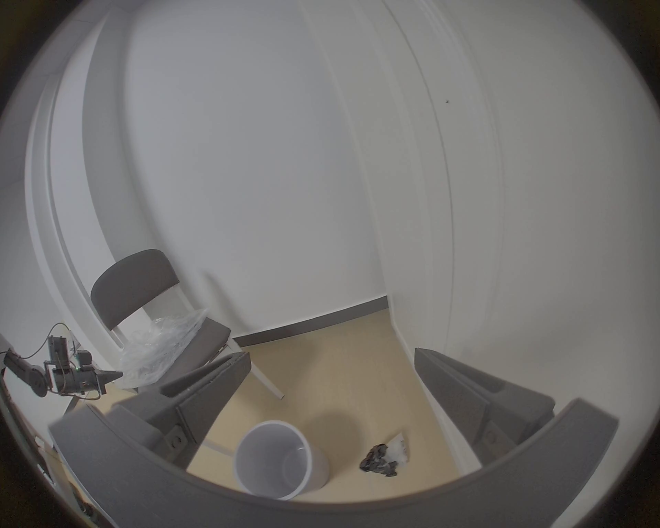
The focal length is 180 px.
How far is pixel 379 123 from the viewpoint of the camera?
263mm

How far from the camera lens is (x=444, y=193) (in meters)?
0.18

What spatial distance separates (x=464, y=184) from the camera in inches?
5.70

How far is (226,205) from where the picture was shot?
2.307ft

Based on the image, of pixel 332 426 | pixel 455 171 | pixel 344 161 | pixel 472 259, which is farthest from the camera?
pixel 344 161

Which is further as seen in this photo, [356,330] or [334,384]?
[356,330]

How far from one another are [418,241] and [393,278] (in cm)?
26.0

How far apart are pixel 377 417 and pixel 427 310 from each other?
483 mm

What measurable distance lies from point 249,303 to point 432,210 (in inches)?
37.39

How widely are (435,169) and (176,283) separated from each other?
0.94 metres

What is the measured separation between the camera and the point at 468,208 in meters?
0.15

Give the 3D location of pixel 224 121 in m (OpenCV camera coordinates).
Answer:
(-0.443, -0.607, 0.553)

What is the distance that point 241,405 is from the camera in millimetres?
660

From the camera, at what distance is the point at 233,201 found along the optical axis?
700mm

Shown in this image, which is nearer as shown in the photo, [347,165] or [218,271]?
[347,165]

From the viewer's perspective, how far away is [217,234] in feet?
2.46

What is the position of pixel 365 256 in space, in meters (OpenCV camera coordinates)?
(0.174, -0.042, 0.858)

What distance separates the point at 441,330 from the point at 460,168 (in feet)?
0.92

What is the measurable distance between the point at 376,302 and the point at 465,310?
0.79m

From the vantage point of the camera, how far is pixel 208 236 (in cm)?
74.7

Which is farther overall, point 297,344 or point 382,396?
point 297,344

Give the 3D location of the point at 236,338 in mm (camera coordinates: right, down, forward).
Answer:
(-597, 472, 1008)

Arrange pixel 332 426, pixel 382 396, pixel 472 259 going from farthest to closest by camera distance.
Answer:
pixel 382 396 → pixel 332 426 → pixel 472 259
